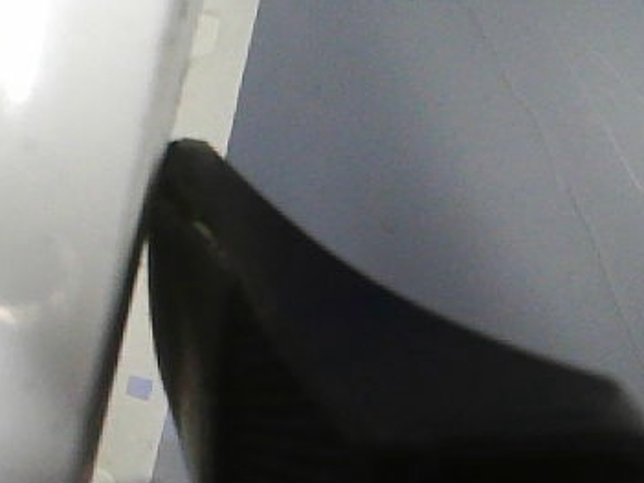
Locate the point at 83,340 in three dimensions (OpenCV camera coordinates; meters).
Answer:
(-0.023, 0.010, 0.086)

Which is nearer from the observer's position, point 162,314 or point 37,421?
point 37,421

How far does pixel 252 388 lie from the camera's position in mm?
81

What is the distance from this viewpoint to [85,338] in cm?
8.6

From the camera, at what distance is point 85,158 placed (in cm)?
8.8

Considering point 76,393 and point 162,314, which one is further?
point 162,314

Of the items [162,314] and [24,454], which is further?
[162,314]

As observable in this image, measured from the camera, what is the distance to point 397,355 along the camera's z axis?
7.3 centimetres

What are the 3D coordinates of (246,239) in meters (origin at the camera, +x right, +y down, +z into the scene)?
(-0.008, 0.000, 0.093)

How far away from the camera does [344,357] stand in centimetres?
7.2

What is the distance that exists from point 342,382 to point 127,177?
0.115 ft

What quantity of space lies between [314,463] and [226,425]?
26mm

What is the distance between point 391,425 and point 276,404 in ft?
0.053

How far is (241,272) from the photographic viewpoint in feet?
0.285

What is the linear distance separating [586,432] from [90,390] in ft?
0.148

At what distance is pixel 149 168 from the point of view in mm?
94

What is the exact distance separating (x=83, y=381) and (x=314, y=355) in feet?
0.083

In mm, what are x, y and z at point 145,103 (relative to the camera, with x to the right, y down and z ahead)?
(-18, -14, 91)

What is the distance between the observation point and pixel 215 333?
0.092 meters

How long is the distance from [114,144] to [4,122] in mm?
11

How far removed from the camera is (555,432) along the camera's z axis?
0.062 metres
